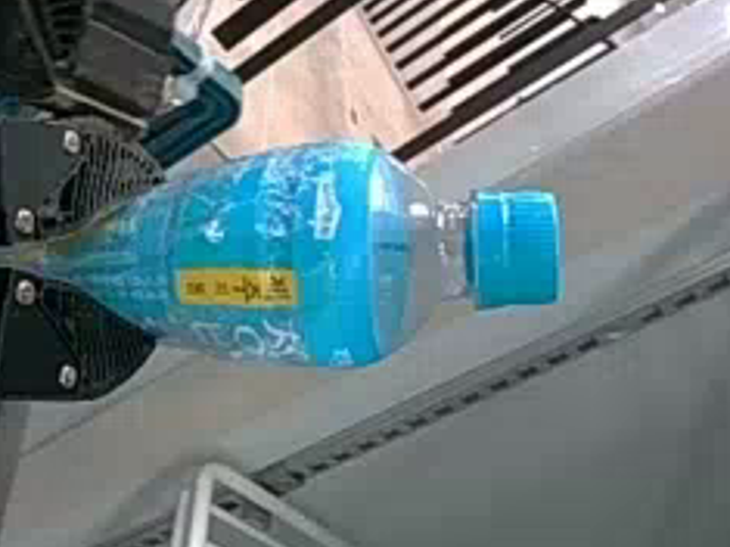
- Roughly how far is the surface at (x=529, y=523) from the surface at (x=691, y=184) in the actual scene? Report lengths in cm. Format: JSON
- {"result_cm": 22.7}
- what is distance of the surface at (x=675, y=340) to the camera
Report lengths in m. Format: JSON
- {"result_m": 0.289}
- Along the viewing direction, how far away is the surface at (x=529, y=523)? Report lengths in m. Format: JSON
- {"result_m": 0.386}
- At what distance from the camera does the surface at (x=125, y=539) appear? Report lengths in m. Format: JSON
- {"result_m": 0.364}
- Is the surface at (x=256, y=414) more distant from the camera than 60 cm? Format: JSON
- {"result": false}
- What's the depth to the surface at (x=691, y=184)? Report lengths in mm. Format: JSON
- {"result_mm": 241}
